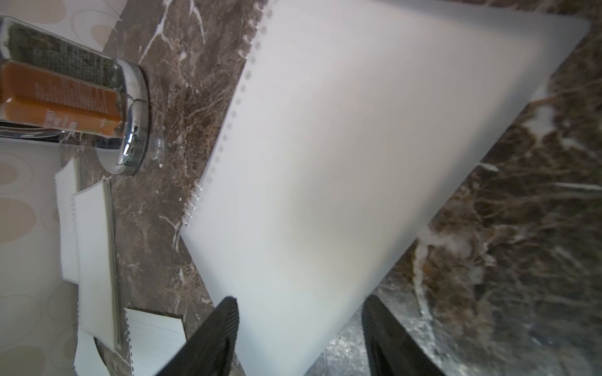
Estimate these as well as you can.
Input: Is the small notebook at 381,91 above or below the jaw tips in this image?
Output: above
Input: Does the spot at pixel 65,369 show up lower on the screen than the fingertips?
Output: yes
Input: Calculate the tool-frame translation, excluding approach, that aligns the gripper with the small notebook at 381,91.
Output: right 4.2 centimeters / up 8.0 centimeters
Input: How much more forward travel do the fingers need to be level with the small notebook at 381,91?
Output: 5.9 centimeters
